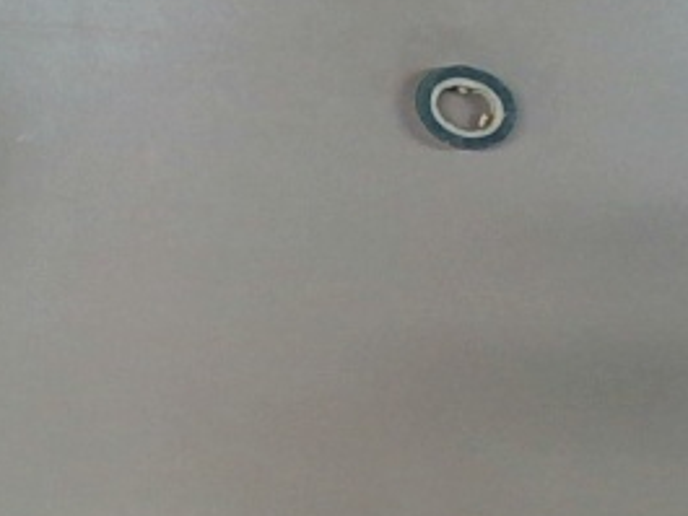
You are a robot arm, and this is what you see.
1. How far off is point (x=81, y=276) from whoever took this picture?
61.6 cm
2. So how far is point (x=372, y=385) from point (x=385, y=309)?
4.9 cm
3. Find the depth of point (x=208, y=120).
60.1 cm
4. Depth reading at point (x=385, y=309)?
62.4 cm
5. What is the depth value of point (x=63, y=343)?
62.4 cm
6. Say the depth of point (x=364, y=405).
63.5 cm
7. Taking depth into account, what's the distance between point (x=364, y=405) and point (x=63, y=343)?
19.3 cm
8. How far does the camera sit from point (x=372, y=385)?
63.2 cm
